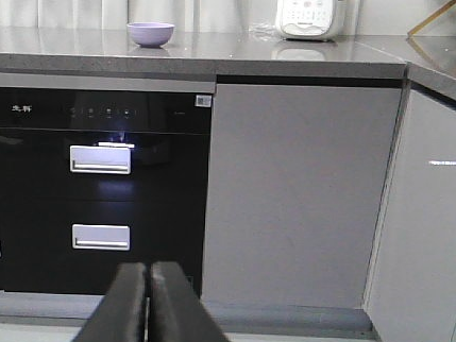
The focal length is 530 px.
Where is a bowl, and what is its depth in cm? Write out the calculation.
Position in the image: (145, 33)
Edge pixels: (130, 34), (171, 34)
Apparent size = 171 - 130 = 41 px
Physical size ~ 11.2 cm
Distance from the camera = focal length * physical size / apparent size = 530 * 11.2 / 41 = 144.8 cm
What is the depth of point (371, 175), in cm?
137.9
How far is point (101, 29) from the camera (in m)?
1.838
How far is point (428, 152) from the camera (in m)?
1.164
